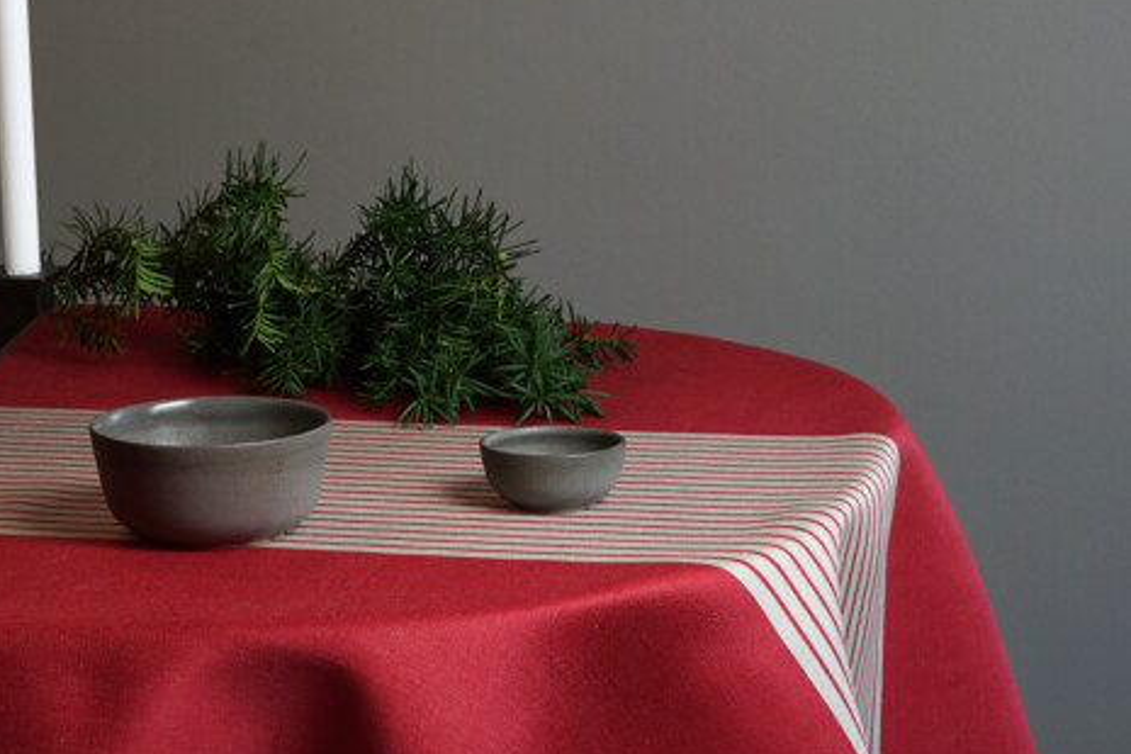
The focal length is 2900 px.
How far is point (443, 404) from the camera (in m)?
1.78
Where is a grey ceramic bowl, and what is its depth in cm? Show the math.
Position in the image: (212, 465)
Endpoints: (100, 470), (322, 463)
Span in the image = √((322 − 100)² + (470 − 463)²) = 222 px
Actual span ≈ 11.3 cm
Depth = focal length × actual span / span in the image = 2900 × 11.3 / 222 = 147.6 cm
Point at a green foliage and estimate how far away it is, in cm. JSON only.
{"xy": [346, 300], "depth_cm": 188.3}
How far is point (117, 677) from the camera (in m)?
1.36
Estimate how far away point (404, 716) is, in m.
1.36
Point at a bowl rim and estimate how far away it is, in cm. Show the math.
Position in the image: (239, 400)
Endpoints: (88, 426), (329, 417)
Span in the image = √((329 − 88)² + (426 − 417)²) = 241 px
Actual span ≈ 12.8 cm
Depth = focal length × actual span / span in the image = 2900 × 12.8 / 241 = 154.0 cm
